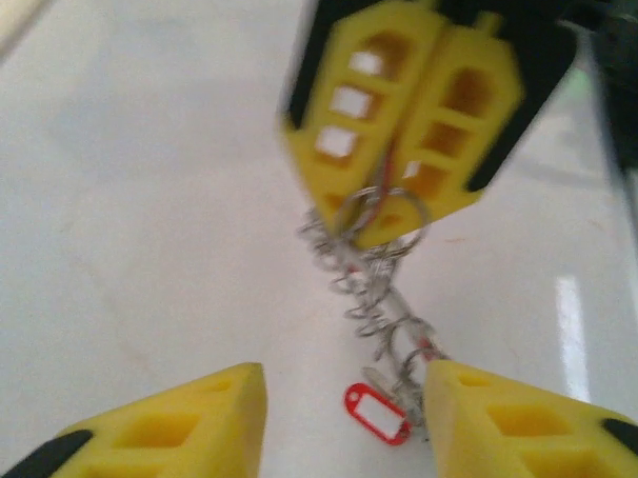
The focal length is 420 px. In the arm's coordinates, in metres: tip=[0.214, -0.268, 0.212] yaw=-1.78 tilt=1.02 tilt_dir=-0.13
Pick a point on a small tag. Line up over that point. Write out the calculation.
Small tag: at (378, 412)
Spot straight below the gripper: (387, 450)
Offset right in the image ≈ -0.004 m
Offset up in the image ≈ 0.023 m
Image right, in the arm's axes = (cos(yaw), sin(yaw)) = (cos(-1.78), sin(-1.78)) = (-0.208, -0.978)
Image up, in the arm's axes = (-sin(yaw), cos(yaw)) = (0.978, -0.208)
Move = offset right · image right + offset up · image up = -0.004 · (-0.208, -0.978) + 0.023 · (0.978, -0.208) = (0.023, -0.001) m
New position = tip + move = (0.214, -0.268) + (0.023, -0.001) = (0.237, -0.269) m
Distance to move = √(0.023² + (-0.001)²) = 0.023 m
Already lined up (within 0.02 m)? 0.023 ≥ 0.02, so no
